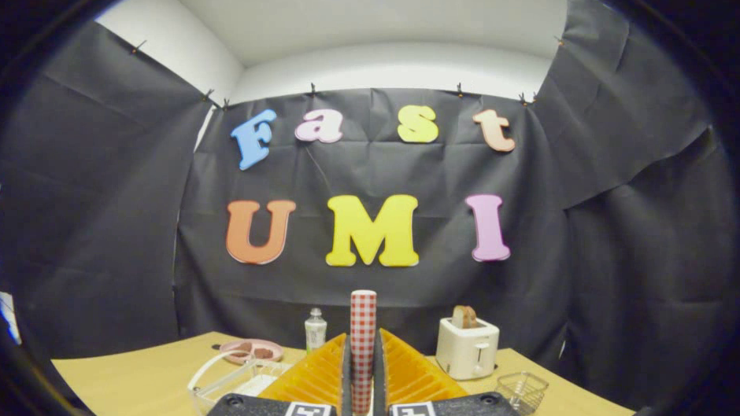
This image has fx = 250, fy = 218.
Estimate the distance from the camera to the point at column 327, row 200. Reply in plain English.
The point at column 327, row 200 sits 1012 millimetres from the camera.
Verify: the point at column 334, row 143 has smaller depth from the camera than the point at column 247, row 281.
nope
Can you see whether the point at column 224, row 329 or the point at column 475, row 125 is farther from the camera? Reply in plain English.
Seen from the camera, of the point at column 224, row 329 and the point at column 475, row 125 the further one is the point at column 475, row 125.
